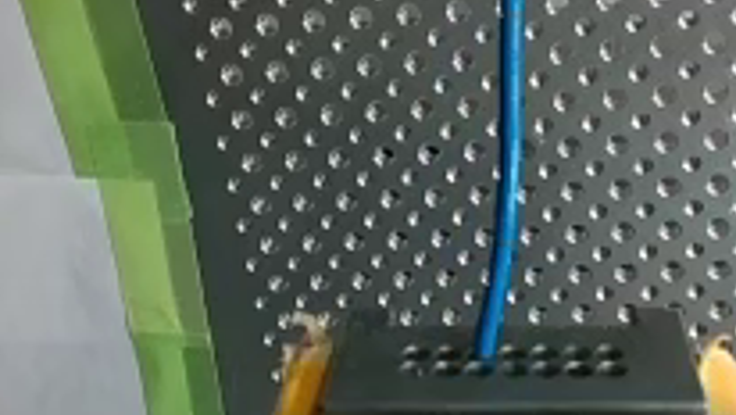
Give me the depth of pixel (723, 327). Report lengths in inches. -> 18.1
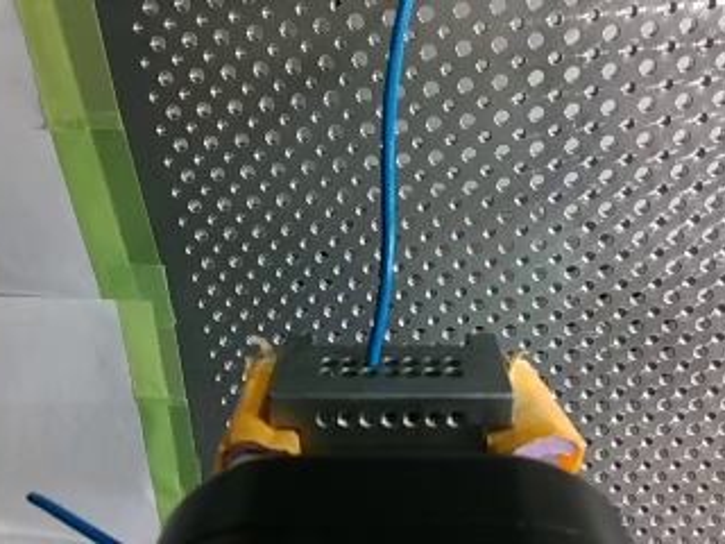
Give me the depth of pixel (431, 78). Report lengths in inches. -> 15.7
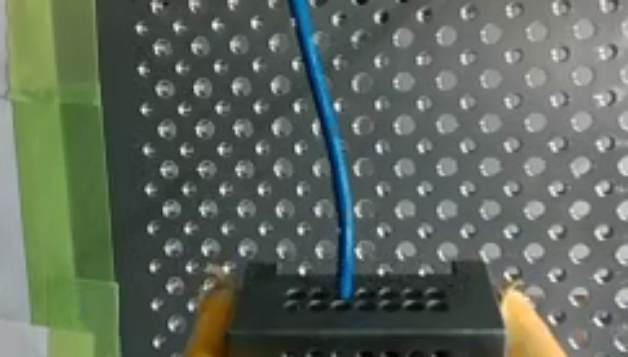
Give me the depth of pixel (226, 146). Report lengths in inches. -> 15.4
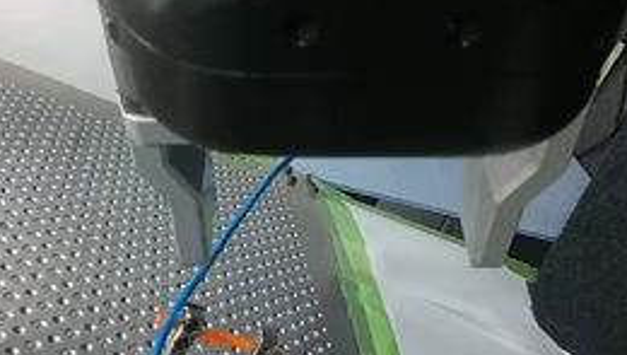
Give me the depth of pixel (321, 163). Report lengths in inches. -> 37.8
